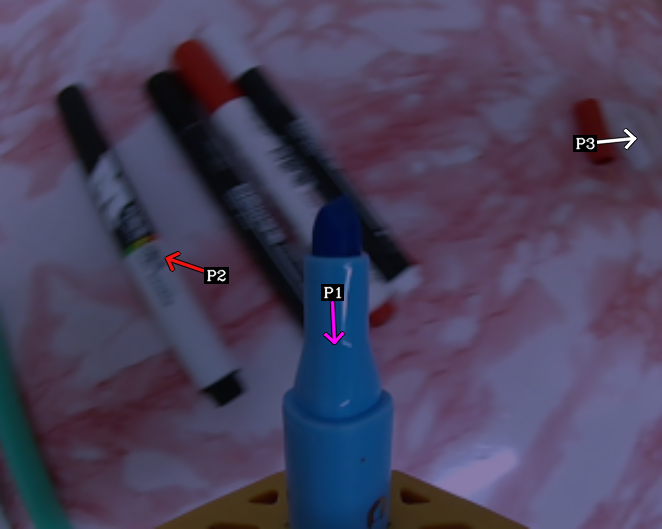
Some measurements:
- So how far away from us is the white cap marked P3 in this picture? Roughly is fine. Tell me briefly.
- Its depth is about 24cm.
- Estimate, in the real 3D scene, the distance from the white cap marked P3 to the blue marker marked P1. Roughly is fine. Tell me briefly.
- It comes to 28cm.
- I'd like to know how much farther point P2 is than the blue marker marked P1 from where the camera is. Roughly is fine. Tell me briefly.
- It's 11cm farther away.
